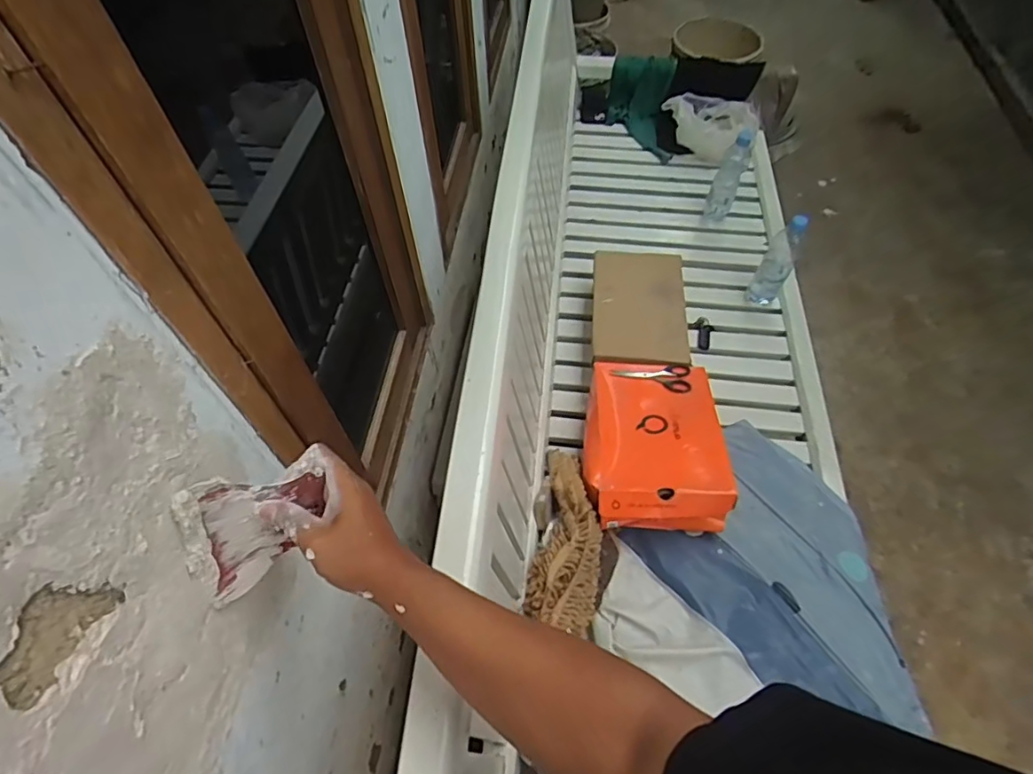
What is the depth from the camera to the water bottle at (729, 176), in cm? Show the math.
Edge pixels: (747, 128), (710, 224)
Physical size across the line of sight ≈ 26.5 cm
Size in pixels = √((747 − 710)² + (224 − 128)²) = 103 px
Focal length ≈ 560 px
Distance from the camera = focal length × physical size / size in pixels = 560 × 26.5 / 103 = 144.1 cm
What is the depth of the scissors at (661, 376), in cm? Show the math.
Edge pixels: (611, 374), (690, 374)
Physical size across the line of sight ≈ 15.2 cm
Size in pixels = 690 − 611 = 79 px
Distance from the camera = focal length × physical size / size in pixels = 560 × 15.2 / 79 = 107.7 cm
